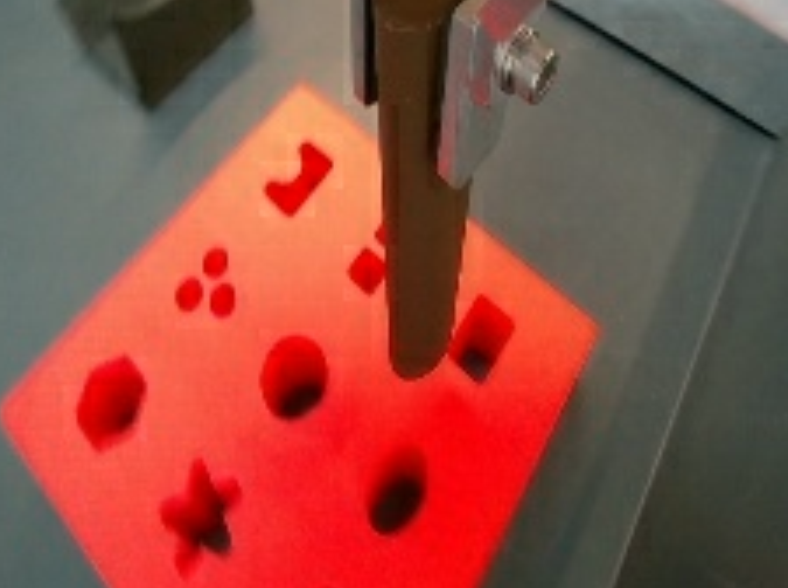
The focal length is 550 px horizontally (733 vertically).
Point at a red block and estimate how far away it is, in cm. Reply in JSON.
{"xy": [225, 432], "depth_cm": 27.6}
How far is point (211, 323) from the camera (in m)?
0.302
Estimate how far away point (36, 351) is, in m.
0.347
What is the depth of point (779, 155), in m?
0.399
